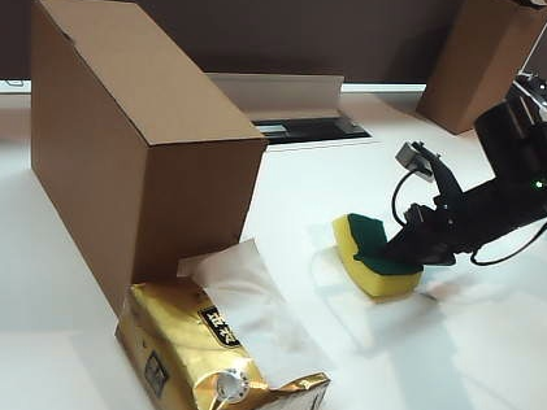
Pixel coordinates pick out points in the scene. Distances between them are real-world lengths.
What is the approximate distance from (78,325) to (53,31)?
0.232 meters

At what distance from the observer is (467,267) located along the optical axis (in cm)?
69.7

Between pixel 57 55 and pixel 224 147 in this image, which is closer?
pixel 224 147

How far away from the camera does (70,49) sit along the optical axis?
1.558ft

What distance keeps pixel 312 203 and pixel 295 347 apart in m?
0.306

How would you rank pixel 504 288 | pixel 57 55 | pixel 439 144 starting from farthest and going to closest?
pixel 439 144 → pixel 504 288 → pixel 57 55

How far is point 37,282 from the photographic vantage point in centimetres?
49.9

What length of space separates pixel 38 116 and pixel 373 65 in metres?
0.630

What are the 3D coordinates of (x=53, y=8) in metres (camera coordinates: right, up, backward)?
(-0.176, 0.158, -0.513)

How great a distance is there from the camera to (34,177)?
2.012 feet

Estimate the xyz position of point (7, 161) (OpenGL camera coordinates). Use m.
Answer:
(-0.262, 0.042, -0.623)

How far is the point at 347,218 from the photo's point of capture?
0.622 meters

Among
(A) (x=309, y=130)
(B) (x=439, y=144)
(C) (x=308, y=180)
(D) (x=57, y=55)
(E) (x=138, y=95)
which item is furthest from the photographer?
(B) (x=439, y=144)

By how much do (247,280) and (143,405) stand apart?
0.119 metres

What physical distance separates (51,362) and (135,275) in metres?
0.084

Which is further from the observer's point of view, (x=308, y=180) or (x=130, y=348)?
(x=308, y=180)

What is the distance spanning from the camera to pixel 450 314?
61.0cm

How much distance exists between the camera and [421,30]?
3.438 feet

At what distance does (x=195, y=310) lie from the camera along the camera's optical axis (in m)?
0.428

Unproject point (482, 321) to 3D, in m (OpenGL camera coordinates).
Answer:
(0.227, -0.126, -0.617)

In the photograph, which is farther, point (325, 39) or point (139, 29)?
point (325, 39)

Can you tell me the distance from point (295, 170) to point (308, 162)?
0.036 meters

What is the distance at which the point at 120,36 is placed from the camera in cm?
50.6
